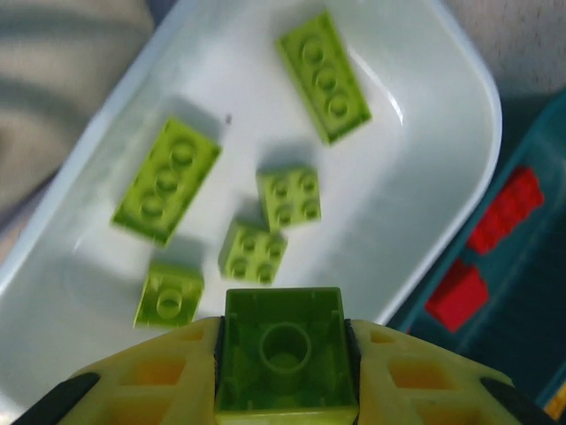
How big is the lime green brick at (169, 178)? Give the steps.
Actual span ≈ 6.2 cm
Edges: (138, 233), (196, 132)
Apparent span = √((196 - 138)² + (233 - 132)²) = 116 px
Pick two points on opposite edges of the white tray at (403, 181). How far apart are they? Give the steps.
Actual span ≈ 20.7 cm
Edges: (30, 223), (498, 109)
Apparent span = √((498 - 30)² + (223 - 109)²) = 482 px
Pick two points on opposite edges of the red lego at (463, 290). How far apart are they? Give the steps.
Actual span ≈ 4.5 cm
Edges: (438, 320), (479, 272)
Apparent span = √((479 - 438)² + (320 - 272)²) = 63 px
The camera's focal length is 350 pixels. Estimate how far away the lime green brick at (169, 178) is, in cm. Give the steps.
Distance = focal length × actual span / apparent span = 350 × 6.2 / 116 = 18.7 cm
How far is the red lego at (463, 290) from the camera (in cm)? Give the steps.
Distance = focal length × actual span / apparent span = 350 × 4.5 / 63 = 25.0 cm
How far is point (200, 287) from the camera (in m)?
0.193
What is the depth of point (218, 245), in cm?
21.0
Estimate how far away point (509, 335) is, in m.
0.287
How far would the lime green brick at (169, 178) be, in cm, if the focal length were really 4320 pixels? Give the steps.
Distance = focal length × actual span / apparent span = 4320 × 6.2 / 116 = 230.9 cm
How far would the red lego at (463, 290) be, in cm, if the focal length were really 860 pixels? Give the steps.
Distance = focal length × actual span / apparent span = 860 × 4.5 / 63 = 61.4 cm
